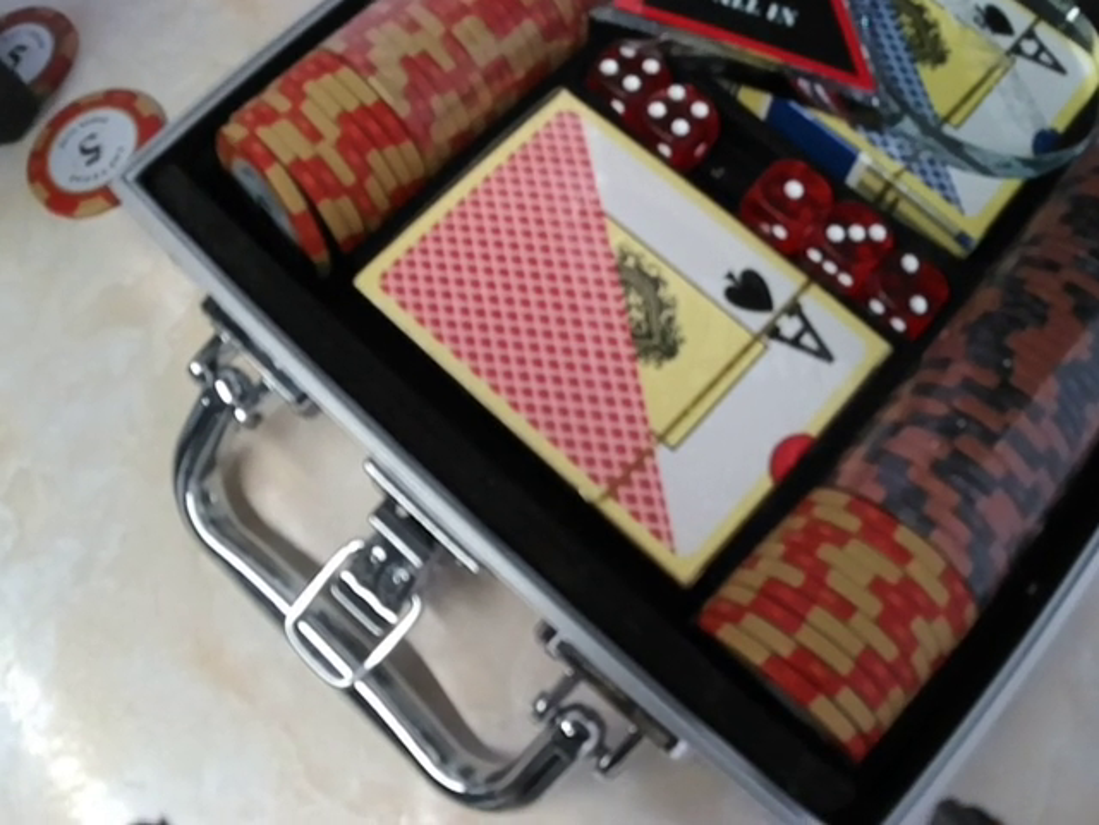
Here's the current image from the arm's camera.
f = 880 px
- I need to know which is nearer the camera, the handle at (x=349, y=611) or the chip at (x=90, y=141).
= handle
